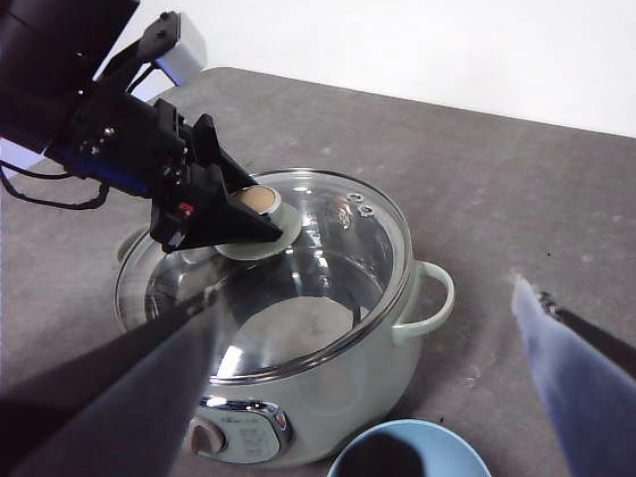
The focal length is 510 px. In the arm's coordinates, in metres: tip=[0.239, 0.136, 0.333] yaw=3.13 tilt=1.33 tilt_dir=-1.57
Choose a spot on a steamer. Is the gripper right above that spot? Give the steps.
Steamer: pixel (353, 376)
Spot straight below the gripper: below the picture
Error right in the picture ≈ -0.021 m
Error up in the picture ≈ 0.134 m
Picture right, in the arm's axes = (cos(yaw), sin(yaw)) = (cos(3.13), sin(3.13)) = (-1.000, 0.012)
Picture up, in the arm's axes = (-sin(yaw), cos(yaw)) = (-0.012, -1.000)
Move = error right × picture right + error up × picture up = -0.021 × (-1.000, 0.012) + 0.134 × (-0.012, -1.000) = (0.019, -0.134) m
Target = tip + move = (0.239, 0.136) + (0.019, -0.134) = (0.258, 0.002) m
Length of the move = √(0.019² + (-0.134)²) = 0.135 m
Lined up (within 0.02 m)? 0.135 ≥ 0.02, so no
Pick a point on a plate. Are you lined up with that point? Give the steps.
Plate: pixel (409, 449)
Spot straight below the gripper: below the picture
Error right in the picture ≈ 0.019 m
Error up in the picture ≈ 0.117 m
Picture right, in the arm's axes = (cos(yaw), sin(yaw)) = (cos(3.13), sin(3.13)) = (-1.000, 0.012)
Picture up, in the arm's axes = (-sin(yaw), cos(yaw)) = (-0.012, -1.000)
Move = error right × picture right + error up × picture up = 0.019 × (-1.000, 0.012) + 0.117 × (-0.012, -1.000) = (-0.020, -0.117) m
Target = tip + move = (0.239, 0.136) + (-0.020, -0.117) = (0.219, 0.019) m
Length of the move = √((-0.020)² + (-0.117)²) = 0.119 m
Lined up (within 0.02 m)? 0.119 ≥ 0.02, so no
